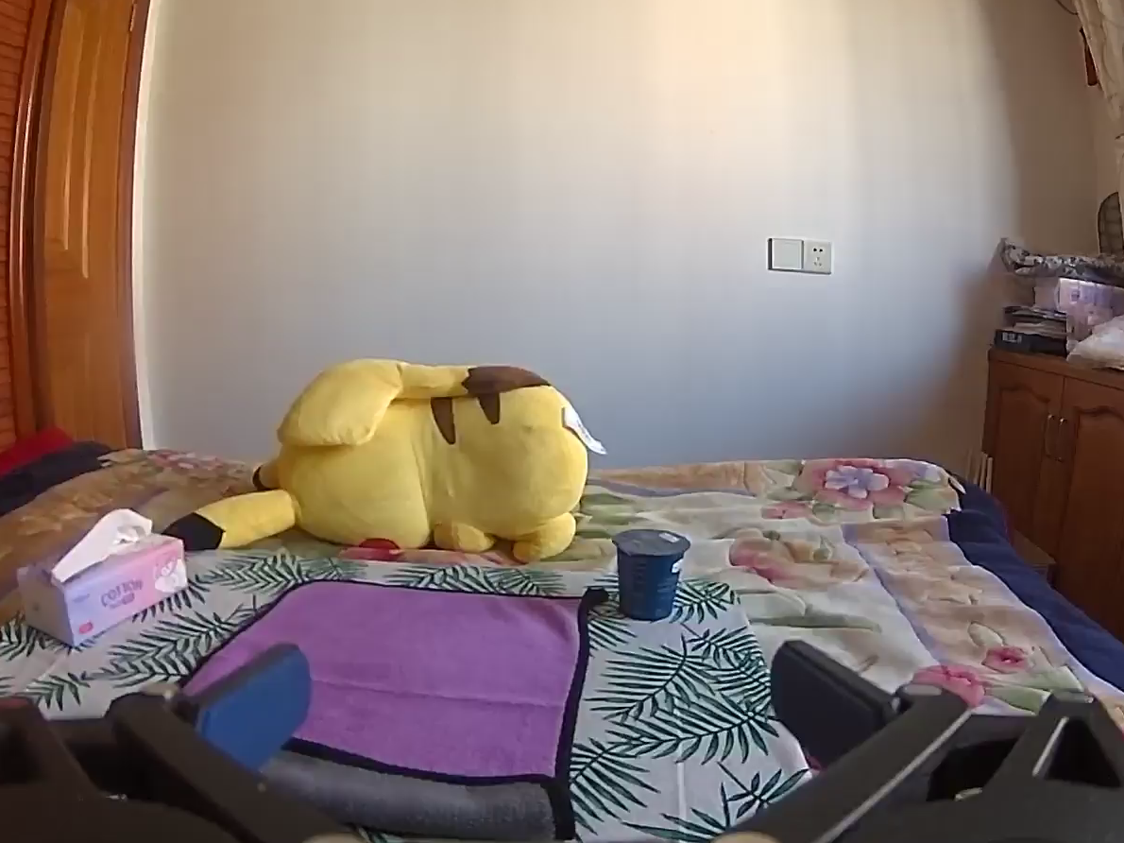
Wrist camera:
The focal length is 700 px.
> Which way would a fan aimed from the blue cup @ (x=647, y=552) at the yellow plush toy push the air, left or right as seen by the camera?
left
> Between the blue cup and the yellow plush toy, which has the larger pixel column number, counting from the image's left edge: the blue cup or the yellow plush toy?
the blue cup
